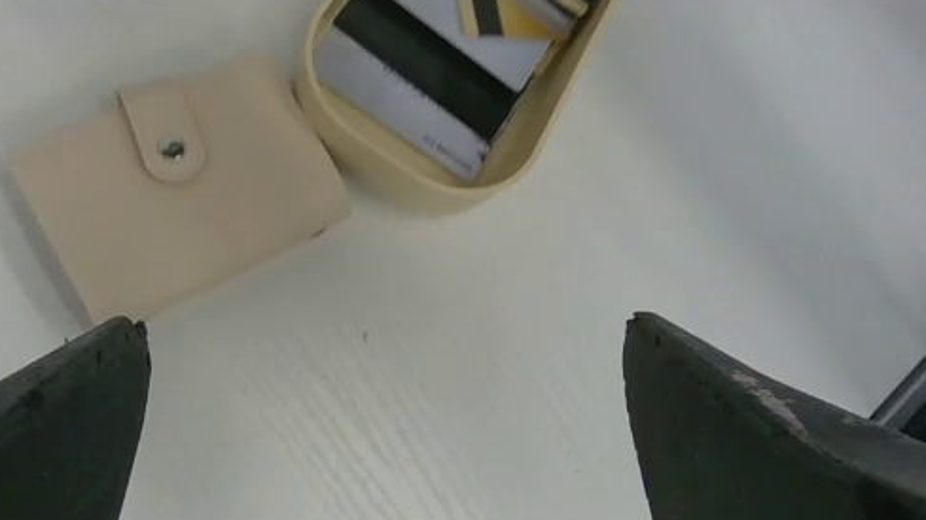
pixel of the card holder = x=180, y=184
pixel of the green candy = no green candy visible
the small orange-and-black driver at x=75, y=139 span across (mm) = not found
